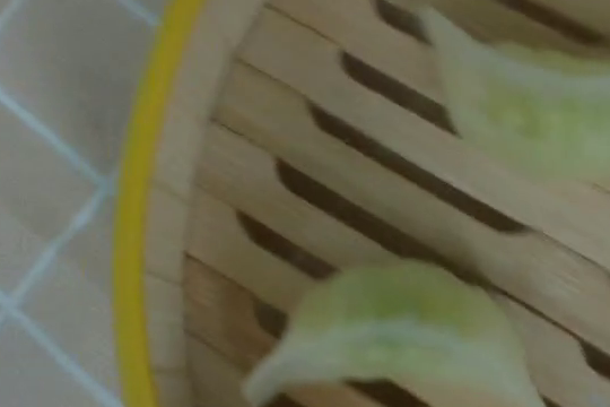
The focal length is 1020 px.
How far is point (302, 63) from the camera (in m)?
0.218
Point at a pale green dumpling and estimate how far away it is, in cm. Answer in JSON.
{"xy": [571, 115], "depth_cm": 20.5}
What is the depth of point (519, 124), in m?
0.208
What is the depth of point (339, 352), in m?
0.201
